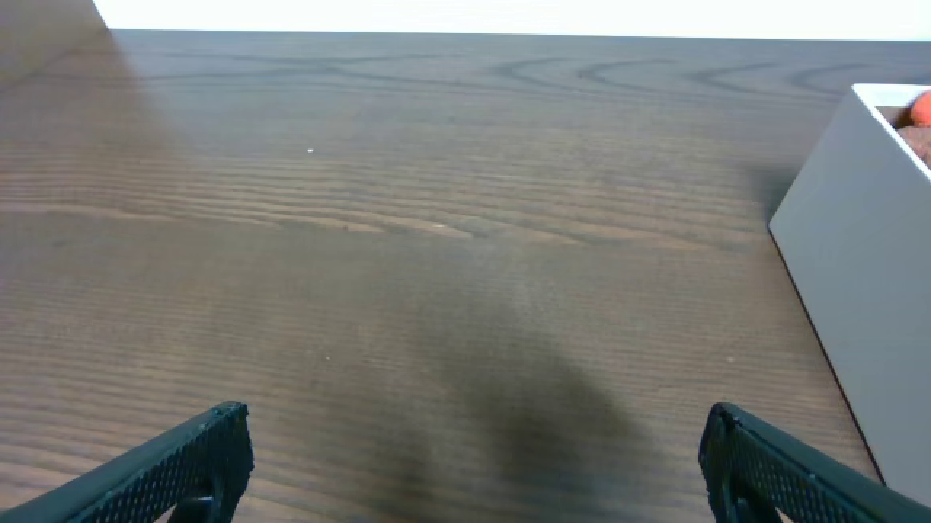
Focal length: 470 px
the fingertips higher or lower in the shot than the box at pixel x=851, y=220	lower
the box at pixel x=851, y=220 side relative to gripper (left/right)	right
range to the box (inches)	9.2
